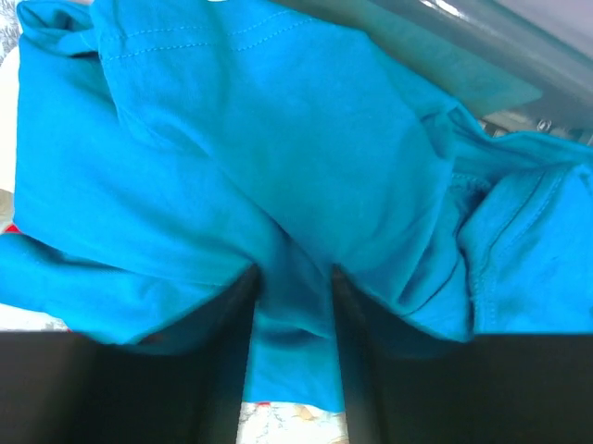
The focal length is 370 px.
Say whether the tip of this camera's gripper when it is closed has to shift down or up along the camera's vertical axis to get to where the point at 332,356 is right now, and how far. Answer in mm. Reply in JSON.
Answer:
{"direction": "down", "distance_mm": 41}

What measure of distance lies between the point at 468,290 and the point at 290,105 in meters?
0.11

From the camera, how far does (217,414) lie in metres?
0.07

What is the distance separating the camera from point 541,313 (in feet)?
0.56

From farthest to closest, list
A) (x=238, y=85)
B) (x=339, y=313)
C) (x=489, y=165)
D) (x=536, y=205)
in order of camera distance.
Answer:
(x=489, y=165)
(x=536, y=205)
(x=238, y=85)
(x=339, y=313)

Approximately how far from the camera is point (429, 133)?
159mm

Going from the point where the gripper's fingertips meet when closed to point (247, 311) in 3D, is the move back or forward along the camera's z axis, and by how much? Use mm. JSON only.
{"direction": "back", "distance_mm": 41}

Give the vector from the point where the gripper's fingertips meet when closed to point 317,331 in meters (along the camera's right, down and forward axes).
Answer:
(0.010, 0.026, 0.006)

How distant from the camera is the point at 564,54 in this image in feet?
0.44

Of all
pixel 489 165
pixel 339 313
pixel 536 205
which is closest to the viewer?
pixel 339 313

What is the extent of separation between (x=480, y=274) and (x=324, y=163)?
86mm

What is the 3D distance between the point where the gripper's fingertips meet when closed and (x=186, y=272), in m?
0.04

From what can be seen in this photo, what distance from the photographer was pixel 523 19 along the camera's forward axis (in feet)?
0.41

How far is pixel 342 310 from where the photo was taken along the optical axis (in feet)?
0.33

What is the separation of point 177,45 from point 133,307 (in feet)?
0.36

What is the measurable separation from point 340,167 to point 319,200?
1.5cm

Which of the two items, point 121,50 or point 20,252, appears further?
point 20,252

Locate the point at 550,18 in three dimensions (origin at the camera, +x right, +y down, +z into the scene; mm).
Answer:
(88, -72, 125)

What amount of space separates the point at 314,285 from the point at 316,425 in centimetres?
16.4

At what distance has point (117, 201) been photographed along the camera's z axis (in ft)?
0.48

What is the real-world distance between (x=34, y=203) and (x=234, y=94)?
97 mm

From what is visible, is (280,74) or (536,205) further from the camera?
(536,205)

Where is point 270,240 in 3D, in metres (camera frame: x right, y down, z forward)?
(-0.011, 0.006, 0.148)

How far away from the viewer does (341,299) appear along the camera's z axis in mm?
107

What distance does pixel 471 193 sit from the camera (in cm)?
17.4

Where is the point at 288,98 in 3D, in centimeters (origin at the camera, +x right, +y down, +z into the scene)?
(-0.3, -5.0, 14.3)
